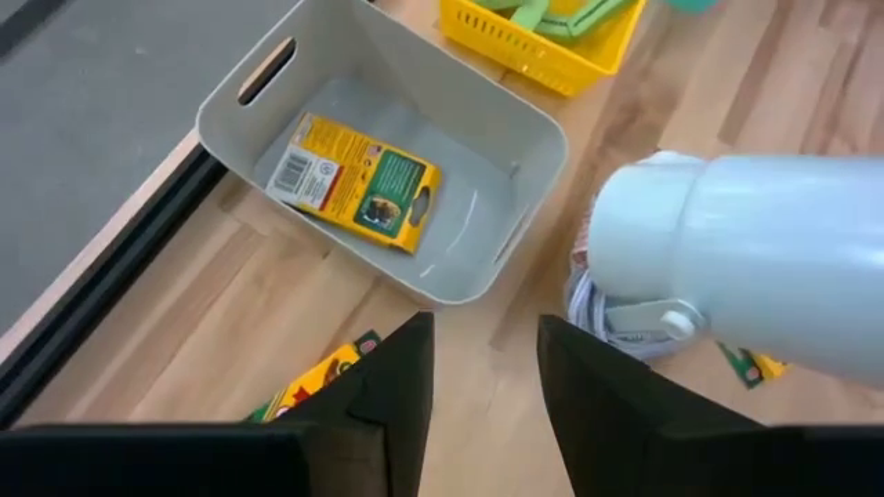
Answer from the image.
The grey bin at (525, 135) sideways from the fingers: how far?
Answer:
right: 4.3 centimeters
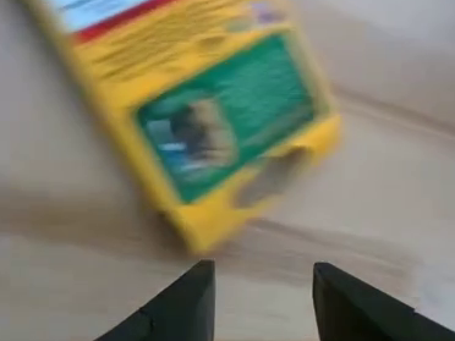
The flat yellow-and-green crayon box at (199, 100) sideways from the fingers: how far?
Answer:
left: 1.9 centimeters
